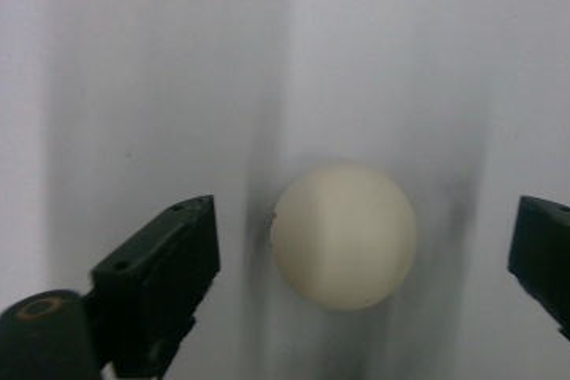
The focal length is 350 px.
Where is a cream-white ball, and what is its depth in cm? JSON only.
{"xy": [344, 236], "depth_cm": 8.3}
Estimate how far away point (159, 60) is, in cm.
11.1
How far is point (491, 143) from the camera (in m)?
0.117
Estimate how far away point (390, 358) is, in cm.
12.8
